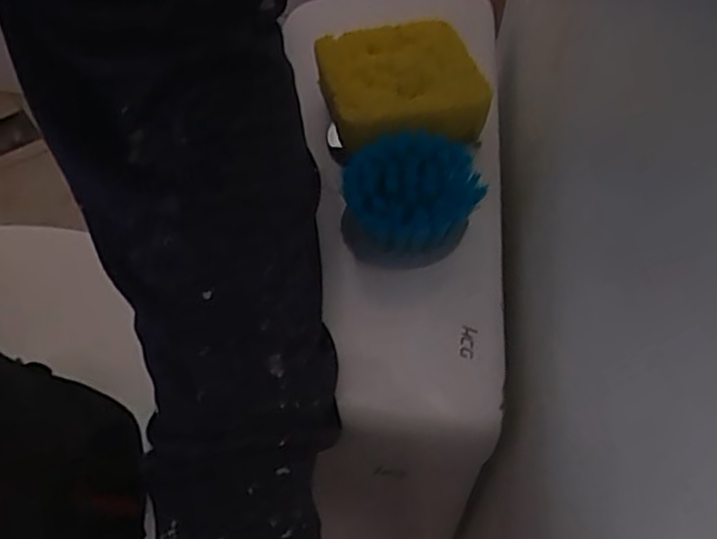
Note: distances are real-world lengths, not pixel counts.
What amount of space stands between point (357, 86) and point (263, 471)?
0.20m

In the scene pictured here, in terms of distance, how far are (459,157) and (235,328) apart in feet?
0.45

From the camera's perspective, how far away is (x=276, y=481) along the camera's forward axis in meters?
0.25

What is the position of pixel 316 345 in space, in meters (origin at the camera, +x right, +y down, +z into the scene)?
(-0.018, 0.032, 0.286)

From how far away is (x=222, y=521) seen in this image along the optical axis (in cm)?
24.4

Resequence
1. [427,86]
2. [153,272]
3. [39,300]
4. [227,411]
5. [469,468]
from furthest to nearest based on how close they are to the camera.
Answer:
[39,300], [427,86], [469,468], [153,272], [227,411]

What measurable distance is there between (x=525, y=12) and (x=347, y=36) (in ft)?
0.42

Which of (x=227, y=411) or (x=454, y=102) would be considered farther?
(x=454, y=102)

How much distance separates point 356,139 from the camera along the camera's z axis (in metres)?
0.33

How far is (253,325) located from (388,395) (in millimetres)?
98

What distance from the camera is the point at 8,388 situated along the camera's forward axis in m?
0.36

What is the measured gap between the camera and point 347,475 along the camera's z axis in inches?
13.61

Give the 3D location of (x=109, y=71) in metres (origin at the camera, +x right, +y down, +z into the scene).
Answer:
(-0.112, -0.089, 0.304)

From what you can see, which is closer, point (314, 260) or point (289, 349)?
point (289, 349)

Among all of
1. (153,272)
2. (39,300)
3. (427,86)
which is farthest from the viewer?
(39,300)

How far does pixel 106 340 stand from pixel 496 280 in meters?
0.53

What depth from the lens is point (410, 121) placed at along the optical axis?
33.0 cm

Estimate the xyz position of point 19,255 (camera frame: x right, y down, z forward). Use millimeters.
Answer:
(-378, -15, 754)

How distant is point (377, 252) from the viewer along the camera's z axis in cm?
31.8

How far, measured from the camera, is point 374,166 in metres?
0.31

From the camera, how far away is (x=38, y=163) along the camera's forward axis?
1.36 m

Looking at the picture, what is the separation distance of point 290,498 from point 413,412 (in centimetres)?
9.3

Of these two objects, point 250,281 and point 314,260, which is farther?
point 314,260
